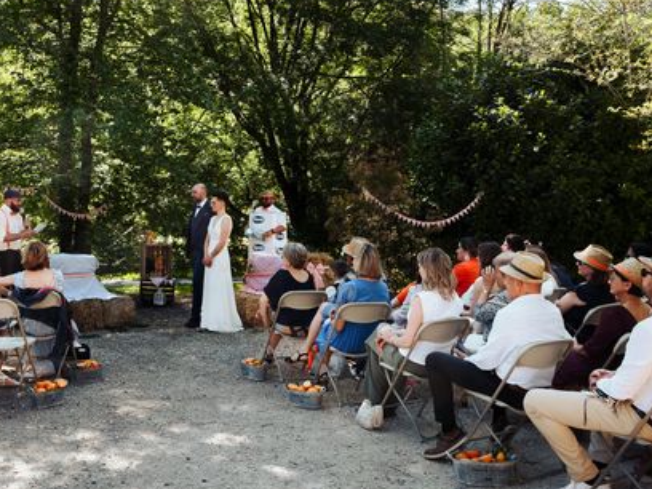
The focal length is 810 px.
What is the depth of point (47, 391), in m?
7.00
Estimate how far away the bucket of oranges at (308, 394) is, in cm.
702.3
